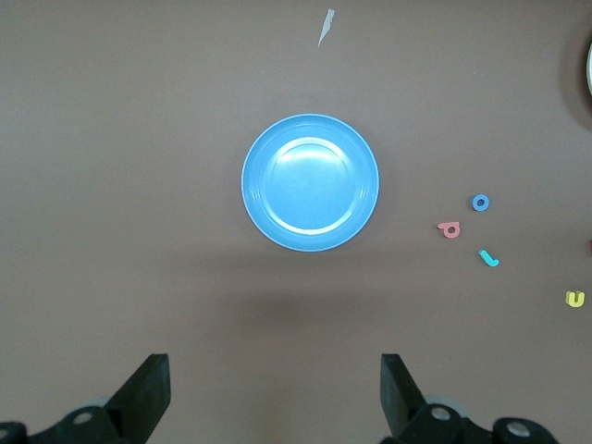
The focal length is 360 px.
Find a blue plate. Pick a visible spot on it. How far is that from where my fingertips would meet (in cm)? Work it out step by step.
Where the fingertips would meet: pixel (276, 361), depth: about 16.4 cm
Blue plate: pixel (309, 170), depth: about 53.1 cm
Ahead = object depth - fingertip depth = 53.1 - 16.4 = 36.7 cm
Right of the fingertips: about 2.6 cm
Down from the fingertips: about -14.4 cm
Straight-line distance = sqrt(ahead^2 + right^2 + down^2) = sqrt(36.7^2 + 2.6^2 + (-14.4)^2) = 39.5 cm
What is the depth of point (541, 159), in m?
0.531
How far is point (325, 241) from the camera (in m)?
0.535
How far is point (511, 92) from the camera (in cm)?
51.8
